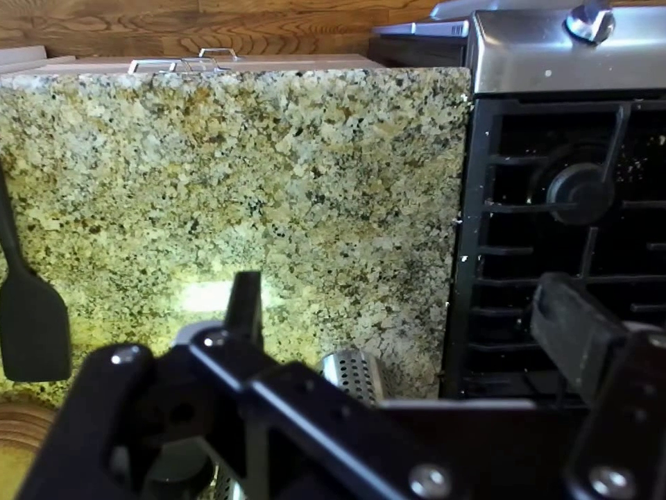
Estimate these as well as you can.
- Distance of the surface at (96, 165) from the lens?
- The camera is 62.5 cm from the surface at (96, 165).
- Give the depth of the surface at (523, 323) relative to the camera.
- That's 76.0 cm.
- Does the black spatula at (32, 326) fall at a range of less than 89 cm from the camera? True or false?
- true
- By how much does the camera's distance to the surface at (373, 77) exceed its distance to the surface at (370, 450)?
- About 54.0 cm further away.
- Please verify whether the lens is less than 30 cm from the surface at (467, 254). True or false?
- false
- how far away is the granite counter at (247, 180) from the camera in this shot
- 65.0 cm.
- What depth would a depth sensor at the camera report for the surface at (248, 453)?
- Somewhere near 9.9 cm.
